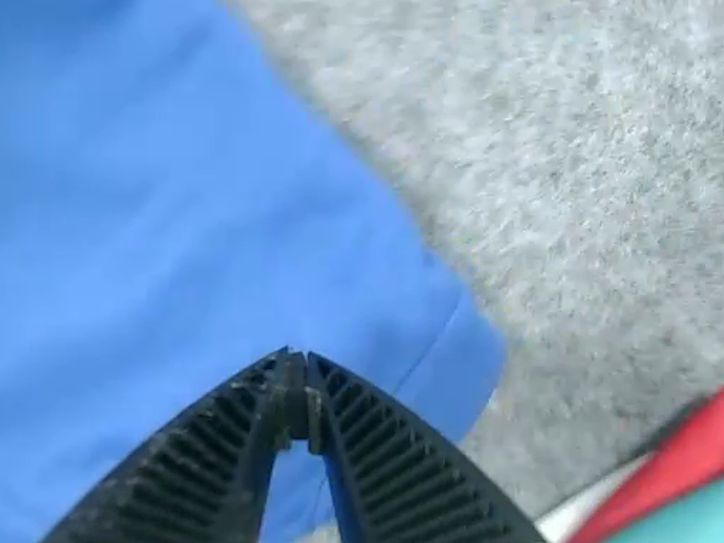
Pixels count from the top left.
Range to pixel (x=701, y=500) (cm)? 17.8 centimetres
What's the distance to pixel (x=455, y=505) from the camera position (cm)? 9.0 centimetres
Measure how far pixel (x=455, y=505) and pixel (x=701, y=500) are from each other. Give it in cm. 12.2 centimetres
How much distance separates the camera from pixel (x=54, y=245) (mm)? 167 millimetres
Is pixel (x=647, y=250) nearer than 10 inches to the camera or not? Yes
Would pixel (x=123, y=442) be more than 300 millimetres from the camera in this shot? No
